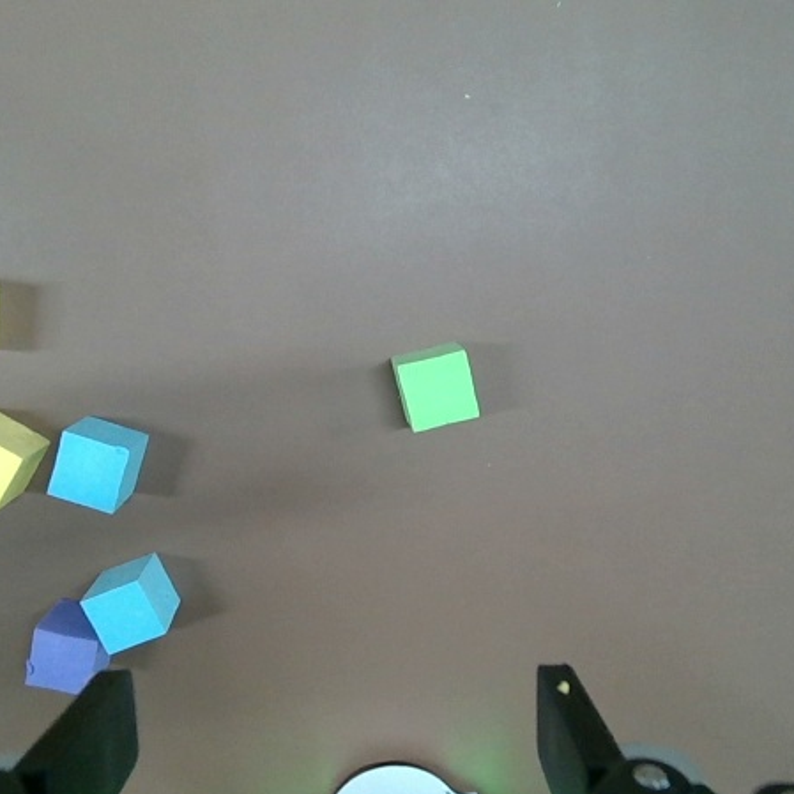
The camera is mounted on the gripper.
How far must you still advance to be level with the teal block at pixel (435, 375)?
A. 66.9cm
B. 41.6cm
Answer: B. 41.6cm
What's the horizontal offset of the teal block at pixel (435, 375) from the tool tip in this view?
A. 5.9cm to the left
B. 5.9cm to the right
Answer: B. 5.9cm to the right
